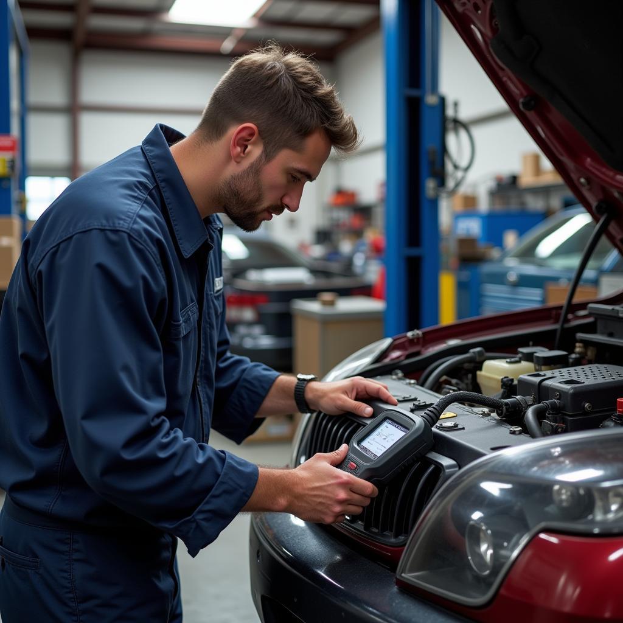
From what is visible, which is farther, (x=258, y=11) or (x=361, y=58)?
(x=361, y=58)

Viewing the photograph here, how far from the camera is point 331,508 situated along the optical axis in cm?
125

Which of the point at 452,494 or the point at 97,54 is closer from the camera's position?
the point at 452,494

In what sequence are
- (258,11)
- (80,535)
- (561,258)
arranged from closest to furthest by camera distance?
(80,535), (561,258), (258,11)

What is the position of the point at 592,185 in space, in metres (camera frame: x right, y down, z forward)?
(0.70, -0.32, 1.86)

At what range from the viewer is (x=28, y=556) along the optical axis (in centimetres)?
129

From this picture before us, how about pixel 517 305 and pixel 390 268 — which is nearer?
pixel 390 268

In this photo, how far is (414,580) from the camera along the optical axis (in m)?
1.14

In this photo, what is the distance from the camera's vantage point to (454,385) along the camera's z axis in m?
1.82

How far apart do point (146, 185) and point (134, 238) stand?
0.53 ft

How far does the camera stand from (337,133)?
1.41m

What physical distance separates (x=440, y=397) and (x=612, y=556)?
60 centimetres

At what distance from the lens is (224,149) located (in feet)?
4.38

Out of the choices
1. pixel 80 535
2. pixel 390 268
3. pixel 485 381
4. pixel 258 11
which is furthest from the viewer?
pixel 258 11

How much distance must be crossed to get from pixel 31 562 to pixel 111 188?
0.66 meters

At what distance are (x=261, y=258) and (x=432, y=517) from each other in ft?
15.2

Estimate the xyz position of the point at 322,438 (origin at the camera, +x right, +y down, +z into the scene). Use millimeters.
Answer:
(25, 282, 1653)

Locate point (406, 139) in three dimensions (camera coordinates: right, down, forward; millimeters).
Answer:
(496, -899, 3881)

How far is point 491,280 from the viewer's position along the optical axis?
17.5 ft

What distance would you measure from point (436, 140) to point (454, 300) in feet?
8.10

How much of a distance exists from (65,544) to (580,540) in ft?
2.74

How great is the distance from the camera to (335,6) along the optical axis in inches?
478

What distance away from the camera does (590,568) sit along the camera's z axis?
956mm
